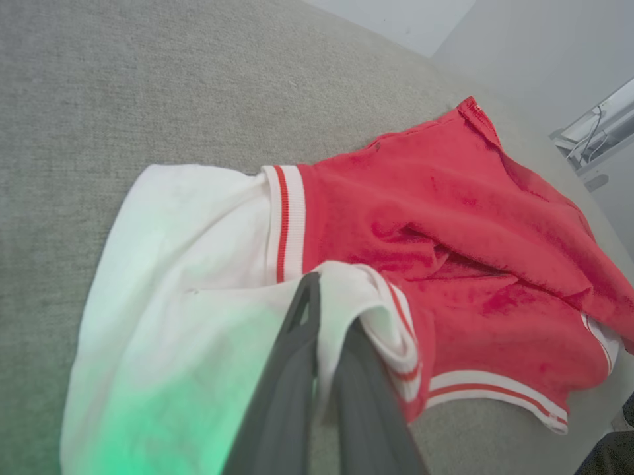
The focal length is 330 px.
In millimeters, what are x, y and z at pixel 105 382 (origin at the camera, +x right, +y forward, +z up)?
(-62, 96, -43)

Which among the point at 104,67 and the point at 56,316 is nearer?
the point at 56,316

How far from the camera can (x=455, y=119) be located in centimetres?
29.5

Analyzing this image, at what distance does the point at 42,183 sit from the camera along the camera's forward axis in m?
0.12

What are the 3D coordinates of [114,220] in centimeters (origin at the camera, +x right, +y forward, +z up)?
(-7.6, 12.1, 0.6)

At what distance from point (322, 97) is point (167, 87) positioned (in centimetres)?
9.6

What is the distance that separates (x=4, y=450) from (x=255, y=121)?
160 mm

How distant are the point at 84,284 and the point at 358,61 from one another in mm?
251

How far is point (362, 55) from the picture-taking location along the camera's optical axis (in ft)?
0.89

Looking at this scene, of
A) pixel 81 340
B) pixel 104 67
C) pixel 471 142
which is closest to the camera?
pixel 81 340

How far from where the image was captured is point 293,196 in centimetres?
14.1

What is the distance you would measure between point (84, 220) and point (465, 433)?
19.5 cm

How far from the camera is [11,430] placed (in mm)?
87

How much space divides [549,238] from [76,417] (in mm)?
291

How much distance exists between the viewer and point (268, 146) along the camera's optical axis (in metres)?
0.17

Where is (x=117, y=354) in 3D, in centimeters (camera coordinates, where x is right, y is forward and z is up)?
(-6.1, 10.0, -3.6)

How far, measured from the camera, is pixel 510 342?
18.0 cm

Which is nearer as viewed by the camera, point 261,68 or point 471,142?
point 261,68

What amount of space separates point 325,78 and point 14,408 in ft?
0.75

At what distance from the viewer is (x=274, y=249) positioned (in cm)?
13.0

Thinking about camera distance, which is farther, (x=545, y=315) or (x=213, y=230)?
(x=545, y=315)

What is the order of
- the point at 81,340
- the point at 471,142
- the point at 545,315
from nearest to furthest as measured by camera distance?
the point at 81,340 < the point at 545,315 < the point at 471,142

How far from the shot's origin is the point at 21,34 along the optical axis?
140 millimetres
